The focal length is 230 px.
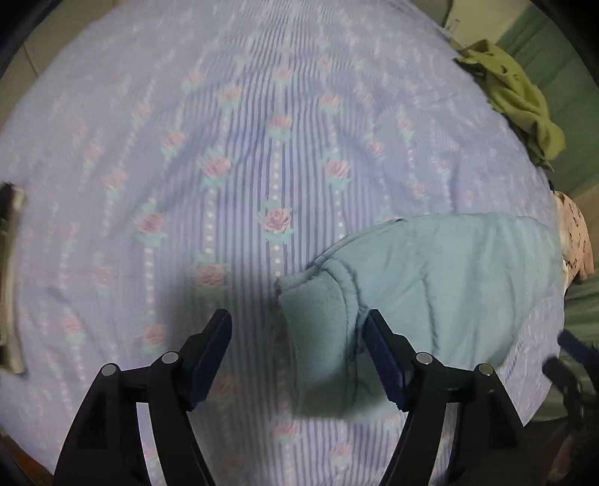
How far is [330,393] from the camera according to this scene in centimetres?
10.9

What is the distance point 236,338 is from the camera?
15.9 cm

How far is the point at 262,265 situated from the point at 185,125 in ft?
0.501

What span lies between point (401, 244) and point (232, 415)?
0.179 metres

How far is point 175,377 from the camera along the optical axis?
6.2 cm

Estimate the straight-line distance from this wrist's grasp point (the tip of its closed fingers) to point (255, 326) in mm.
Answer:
48

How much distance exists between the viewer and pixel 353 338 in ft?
0.361

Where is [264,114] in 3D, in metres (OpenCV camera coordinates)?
(-0.030, -0.133, 0.188)

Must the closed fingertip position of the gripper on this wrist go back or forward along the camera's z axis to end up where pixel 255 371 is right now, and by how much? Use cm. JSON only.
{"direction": "forward", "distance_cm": 2.7}

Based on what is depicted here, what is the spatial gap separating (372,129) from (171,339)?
10.92 inches

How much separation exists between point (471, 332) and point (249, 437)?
202mm

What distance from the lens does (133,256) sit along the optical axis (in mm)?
151

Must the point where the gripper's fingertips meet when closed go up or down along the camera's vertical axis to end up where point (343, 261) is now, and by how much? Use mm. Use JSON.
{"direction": "up", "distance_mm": 31}

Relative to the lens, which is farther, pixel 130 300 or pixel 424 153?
pixel 424 153

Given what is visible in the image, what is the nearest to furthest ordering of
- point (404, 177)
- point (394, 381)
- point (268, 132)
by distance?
point (394, 381), point (268, 132), point (404, 177)

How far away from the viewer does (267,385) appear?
15.7 cm

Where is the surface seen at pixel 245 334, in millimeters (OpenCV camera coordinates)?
(-38, 60, 161)

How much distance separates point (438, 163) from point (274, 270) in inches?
9.44

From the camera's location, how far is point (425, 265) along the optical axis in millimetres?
124

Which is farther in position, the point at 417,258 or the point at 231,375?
the point at 231,375

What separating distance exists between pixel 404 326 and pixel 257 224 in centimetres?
12.6

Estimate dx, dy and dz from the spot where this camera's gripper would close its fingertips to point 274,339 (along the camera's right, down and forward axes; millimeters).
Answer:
(-16, 29, 33)

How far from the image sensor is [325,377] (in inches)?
4.30

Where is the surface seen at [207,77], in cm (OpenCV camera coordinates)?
(-10.0, -20.1, 18.8)

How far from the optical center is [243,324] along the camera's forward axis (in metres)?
0.161

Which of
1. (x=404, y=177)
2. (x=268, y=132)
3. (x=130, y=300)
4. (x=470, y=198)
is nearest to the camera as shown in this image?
(x=130, y=300)

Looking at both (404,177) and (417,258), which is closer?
(417,258)
